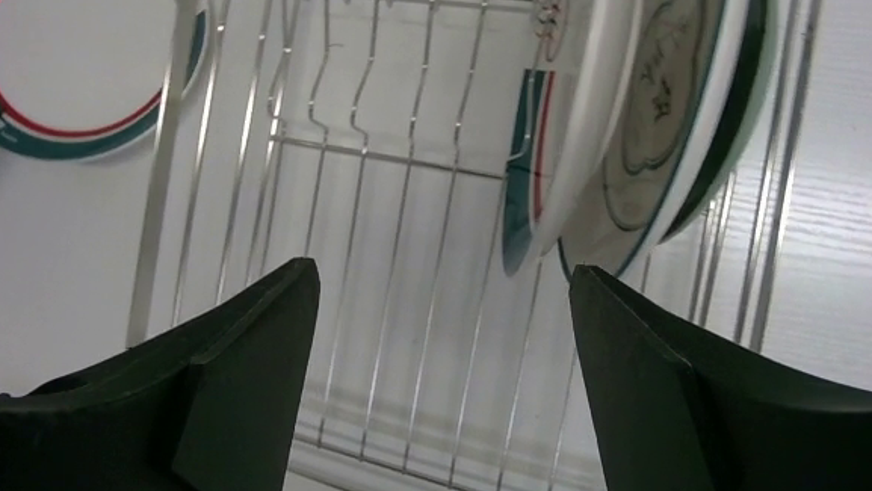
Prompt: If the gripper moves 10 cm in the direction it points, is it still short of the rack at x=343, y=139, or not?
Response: Yes

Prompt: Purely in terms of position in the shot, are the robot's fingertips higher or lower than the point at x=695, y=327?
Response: Higher

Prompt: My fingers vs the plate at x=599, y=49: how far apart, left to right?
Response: Right: 4.9 cm

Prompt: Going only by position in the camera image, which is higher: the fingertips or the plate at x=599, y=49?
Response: The plate at x=599, y=49

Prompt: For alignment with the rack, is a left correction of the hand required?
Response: Yes

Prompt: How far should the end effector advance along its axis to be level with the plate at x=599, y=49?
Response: 7.0 cm

